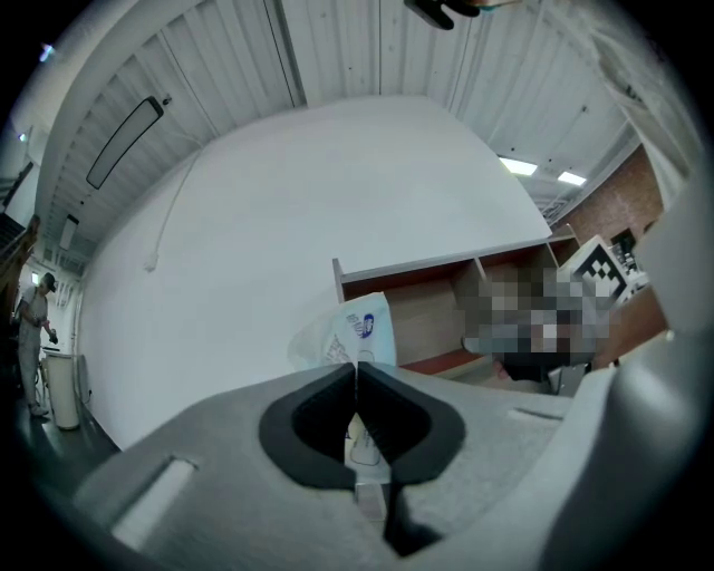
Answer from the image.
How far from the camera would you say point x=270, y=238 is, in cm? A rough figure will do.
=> 53
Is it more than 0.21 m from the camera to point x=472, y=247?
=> Yep
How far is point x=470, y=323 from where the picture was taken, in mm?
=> 384
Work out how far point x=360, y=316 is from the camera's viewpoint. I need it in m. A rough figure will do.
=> 0.12
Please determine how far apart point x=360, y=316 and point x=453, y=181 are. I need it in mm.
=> 751
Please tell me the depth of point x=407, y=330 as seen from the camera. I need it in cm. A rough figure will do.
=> 42
